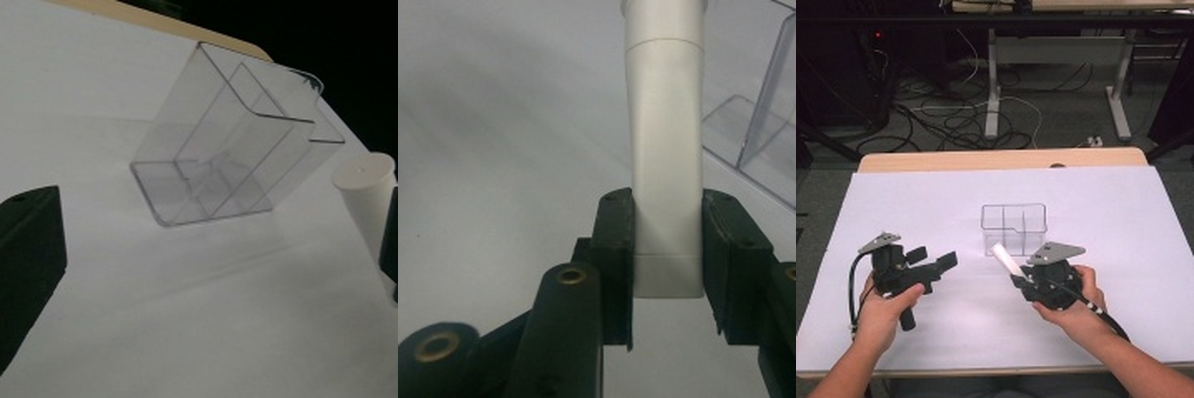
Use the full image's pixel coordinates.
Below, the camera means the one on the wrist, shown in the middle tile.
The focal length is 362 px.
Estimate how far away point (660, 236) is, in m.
0.090
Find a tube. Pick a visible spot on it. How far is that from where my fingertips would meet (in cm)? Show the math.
Where the fingertips would meet: pixel (663, 219), depth ≈ 11.2 cm
Tube: pixel (665, 149), depth ≈ 9.0 cm
Ahead = object depth − fingertip depth = 9.0 − 11.2 = -2.2 cm
Right of the fingertips ≈ -0.1 cm
Down from the fingertips ≈ -1.9 cm
Total distance = √(ahead² + right² + down²) = √((-2.2)² + (-0.1)² + (-1.9)²) = 2.9 cm
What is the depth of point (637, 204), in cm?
9.2
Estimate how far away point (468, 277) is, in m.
0.187
